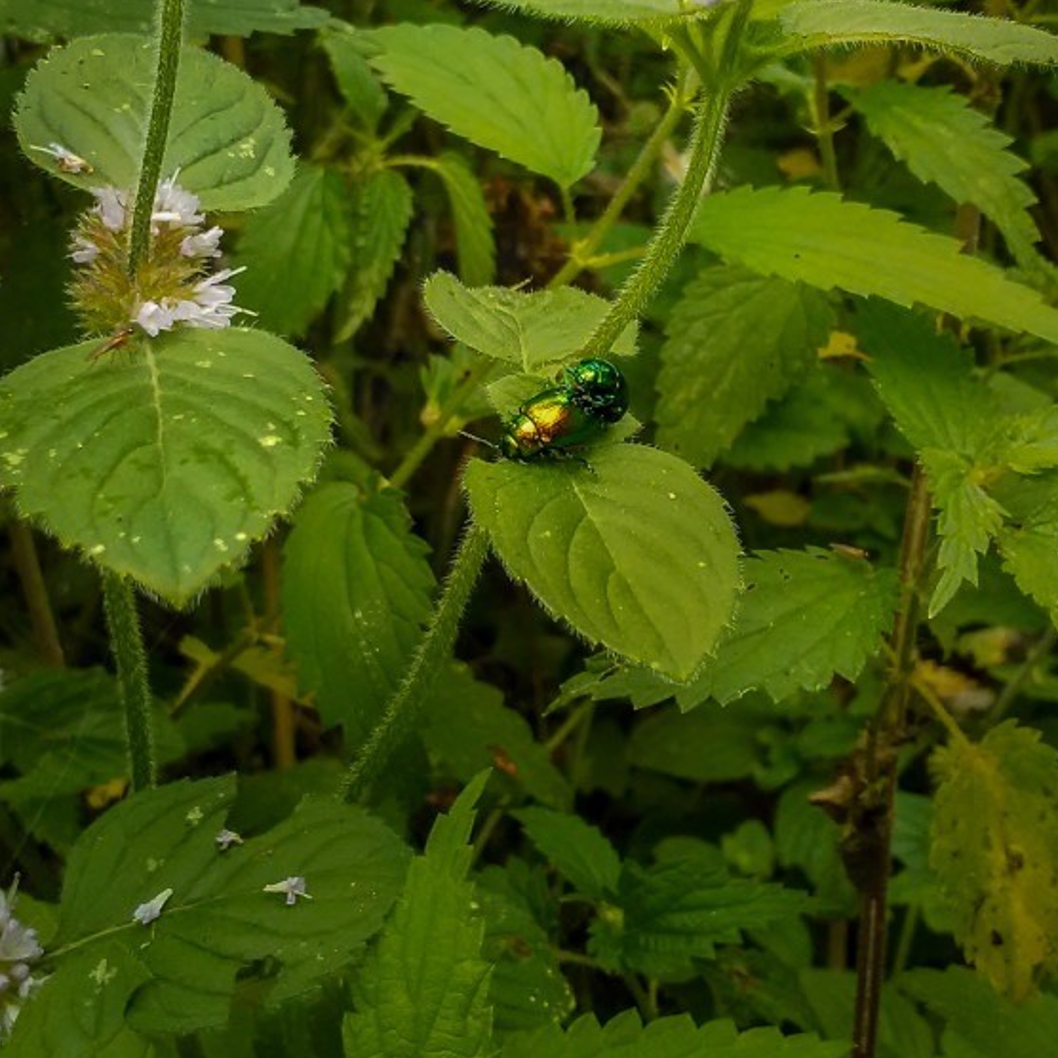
Which of the mint flower at column 160, row 273 and the spot at pixel column 333, row 528 is at the greater distance from the camera? The spot at pixel column 333, row 528.
Which of the spot at pixel column 973, row 893 and the spot at pixel column 181, row 845 is at the greater distance from the camera? The spot at pixel column 973, row 893.
Guess how far the yellowing leaf at column 1009, row 855 is from the lens. Around 5.8 inches.
What's the depth of the spot at pixel column 313, row 541 in this frame? Around 5.9 inches.
